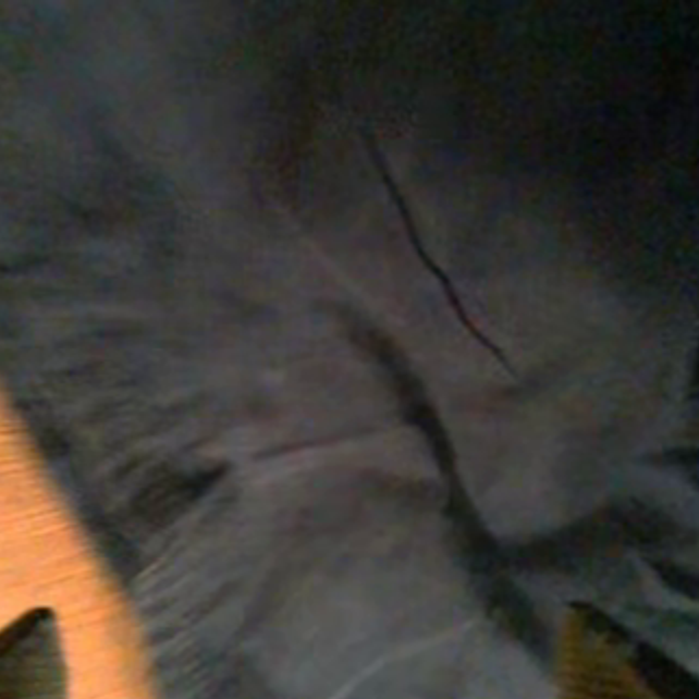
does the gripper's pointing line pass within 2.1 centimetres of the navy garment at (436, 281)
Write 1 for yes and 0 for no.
0
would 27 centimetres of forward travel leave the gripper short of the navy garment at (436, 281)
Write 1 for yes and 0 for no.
0
